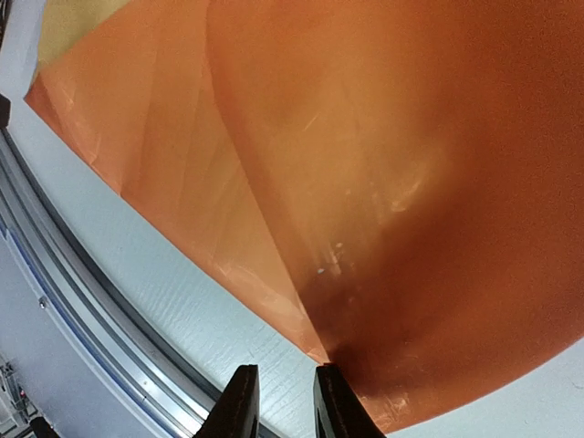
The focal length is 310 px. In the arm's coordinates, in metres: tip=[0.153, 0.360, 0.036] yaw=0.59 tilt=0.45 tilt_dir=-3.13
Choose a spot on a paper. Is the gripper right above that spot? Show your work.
Paper: at (366, 166)
Going straight down, the gripper lands at: (320, 328)
Error right in the picture ≈ 0.015 m
Error up in the picture ≈ 0.066 m
Picture right, in the arm's axes = (cos(yaw), sin(yaw)) = (cos(0.59), sin(0.59)) = (0.831, 0.556)
Picture up, in the arm's axes = (-sin(yaw), cos(yaw)) = (-0.556, 0.831)
Move = error right · picture right + error up · picture up = 0.015 · (0.831, 0.556) + 0.066 · (-0.556, 0.831) = (-0.024, 0.063) m
Goal = tip + move = (0.153, 0.360) + (-0.024, 0.063) = (0.129, 0.423) m
Distance to move = √((-0.024)² + 0.063²) = 0.067 m
Lined up (within 0.02 m)? 0.067 ≥ 0.02, so no
